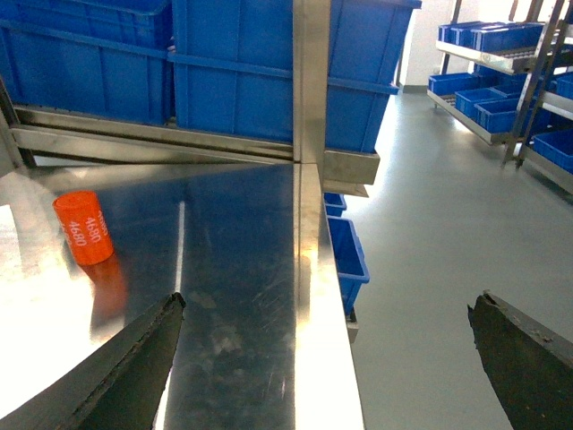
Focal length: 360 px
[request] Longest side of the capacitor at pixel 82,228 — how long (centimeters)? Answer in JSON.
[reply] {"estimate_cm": 9.4}
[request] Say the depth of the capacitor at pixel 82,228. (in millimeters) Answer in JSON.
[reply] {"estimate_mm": 429}
